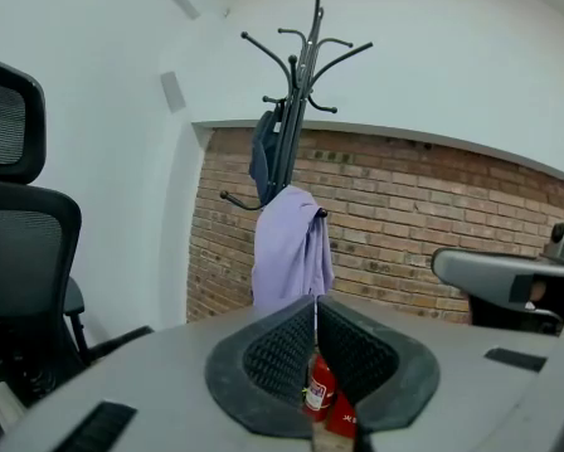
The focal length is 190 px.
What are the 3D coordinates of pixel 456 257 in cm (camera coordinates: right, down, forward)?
(12.0, 2.5, 10.0)

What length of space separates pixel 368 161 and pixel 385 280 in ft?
1.75

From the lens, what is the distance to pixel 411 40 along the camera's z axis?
1.652ft

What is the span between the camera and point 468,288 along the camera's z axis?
9.1 centimetres

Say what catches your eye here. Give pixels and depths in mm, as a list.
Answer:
- dark garment (268, 158): 474 mm
- lilac garment (292, 246): 378 mm
- coat rack (305, 74): 413 mm

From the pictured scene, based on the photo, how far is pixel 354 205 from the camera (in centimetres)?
79.0

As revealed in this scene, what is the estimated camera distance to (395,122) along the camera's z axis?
1.896 feet

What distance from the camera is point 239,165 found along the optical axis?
1014mm

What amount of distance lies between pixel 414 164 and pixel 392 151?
117 millimetres

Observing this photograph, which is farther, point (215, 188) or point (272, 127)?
point (215, 188)

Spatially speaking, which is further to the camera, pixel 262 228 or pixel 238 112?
pixel 238 112

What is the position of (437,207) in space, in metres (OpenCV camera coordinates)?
(0.659, -0.069, 0.648)

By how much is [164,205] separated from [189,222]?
0.19m

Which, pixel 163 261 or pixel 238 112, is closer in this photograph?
pixel 238 112

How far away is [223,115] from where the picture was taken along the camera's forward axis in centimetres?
87.4

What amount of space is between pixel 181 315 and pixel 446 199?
164.2cm

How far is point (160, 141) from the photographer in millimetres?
952

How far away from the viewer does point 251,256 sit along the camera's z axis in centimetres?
99.4
